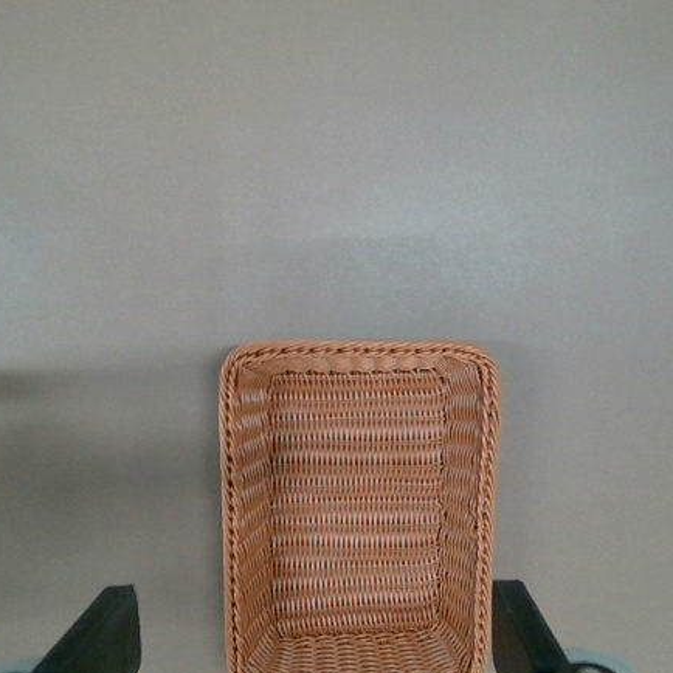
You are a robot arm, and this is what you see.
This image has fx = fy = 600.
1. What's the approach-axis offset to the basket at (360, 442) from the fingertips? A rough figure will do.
~41 cm.
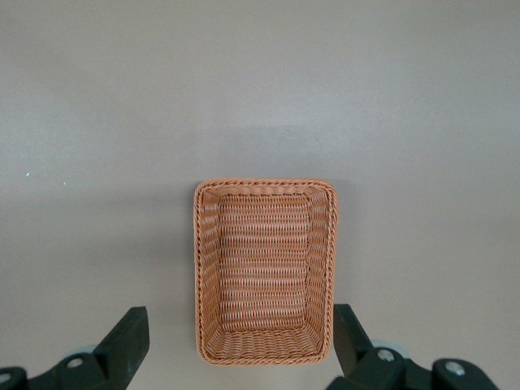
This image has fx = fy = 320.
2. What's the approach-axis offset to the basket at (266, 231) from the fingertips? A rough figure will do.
~42 cm.
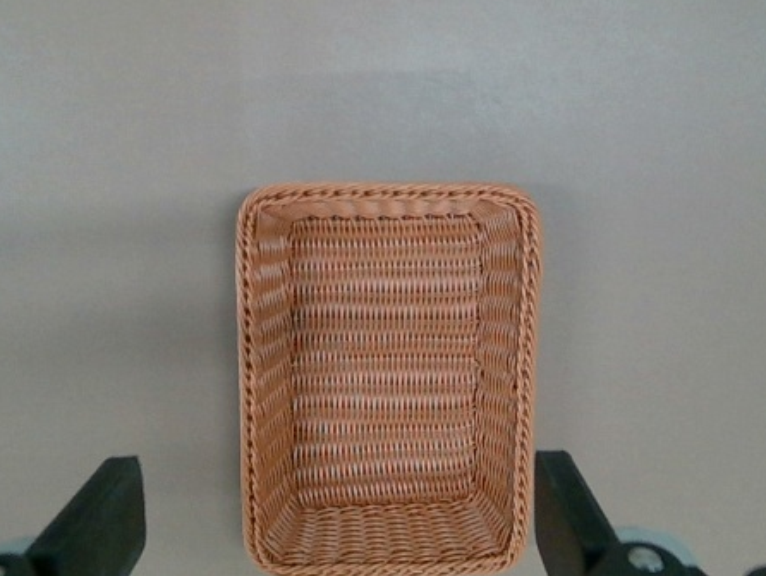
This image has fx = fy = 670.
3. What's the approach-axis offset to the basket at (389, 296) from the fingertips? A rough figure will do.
~42 cm.
